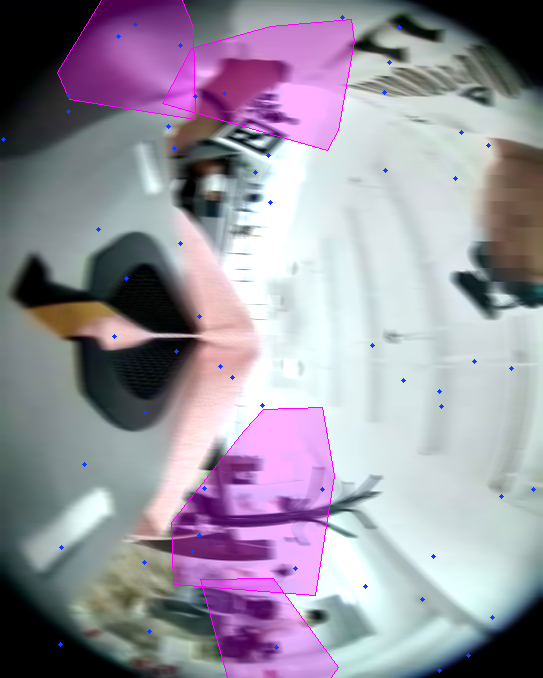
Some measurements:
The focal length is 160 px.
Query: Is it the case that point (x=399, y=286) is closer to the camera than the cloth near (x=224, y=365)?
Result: Nope.
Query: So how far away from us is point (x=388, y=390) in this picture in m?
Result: 2.67 metres.
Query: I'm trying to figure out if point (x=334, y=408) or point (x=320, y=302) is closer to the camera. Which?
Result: Point (x=334, y=408).
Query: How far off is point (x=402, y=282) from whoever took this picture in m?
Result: 2.35 metres.
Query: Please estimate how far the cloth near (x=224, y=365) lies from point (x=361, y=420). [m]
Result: 4.11 metres.
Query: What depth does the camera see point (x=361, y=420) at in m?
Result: 3.23 metres.
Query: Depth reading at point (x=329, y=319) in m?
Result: 4.64 metres.
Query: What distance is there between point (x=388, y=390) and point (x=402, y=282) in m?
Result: 2.04 metres.
